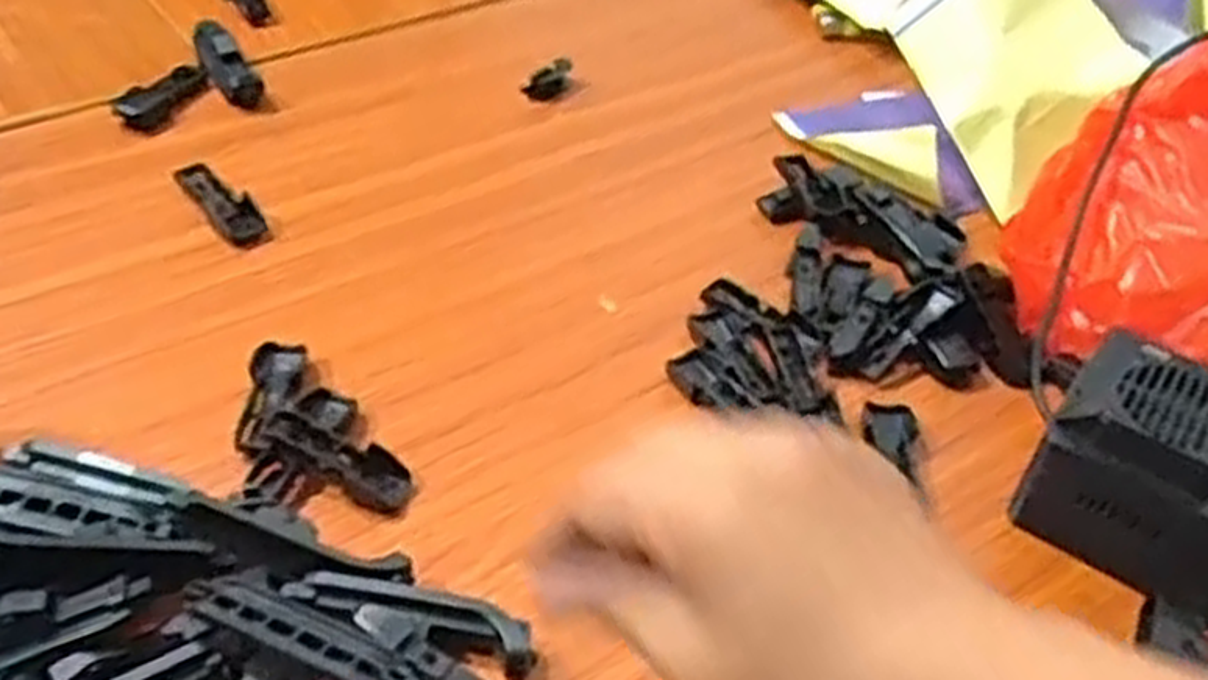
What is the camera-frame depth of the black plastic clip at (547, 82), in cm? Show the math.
Opposite edges: (522, 93), (572, 62)
Physical size parallel to the image plane ≈ 2.8 cm
Size in the image = √((572 - 522)² + (93 - 62)²) = 59 px
Focal length ≈ 1250 px
Depth = focal length × physical size / size in the image = 1250 × 2.8 / 59 = 59.3 cm
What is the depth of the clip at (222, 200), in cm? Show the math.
Opposite edges: (192, 164), (258, 244)
Physical size parallel to the image plane ≈ 4.2 cm
Size in the image = √((258 - 192)² + (244 - 164)²) = 104 px
Depth = focal length × physical size / size in the image = 1250 × 4.2 / 104 = 50.5 cm
